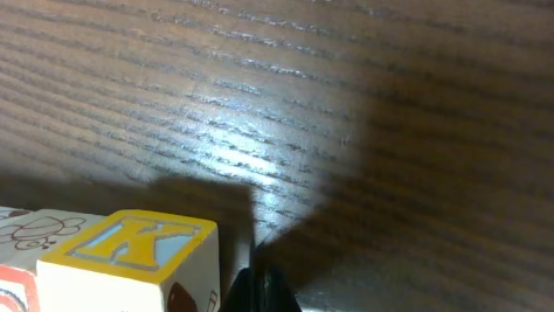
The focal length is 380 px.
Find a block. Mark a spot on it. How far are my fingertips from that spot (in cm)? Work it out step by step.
Where the fingertips would meet: at (252, 300), depth ≈ 9.5 cm
Block: at (131, 302), depth ≈ 7.2 cm
Ahead = object depth - fingertip depth = 7.2 - 9.5 = -2.3 cm
Right of the fingertips ≈ -2.3 cm
Down from the fingertips ≈ -0.8 cm
Distance = √(ahead² + right² + down²) = √((-2.3)² + (-2.3)² + (-0.8)²) = 3.3 cm
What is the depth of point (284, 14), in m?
0.081
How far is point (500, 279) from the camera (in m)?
0.080
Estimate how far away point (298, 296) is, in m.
0.096
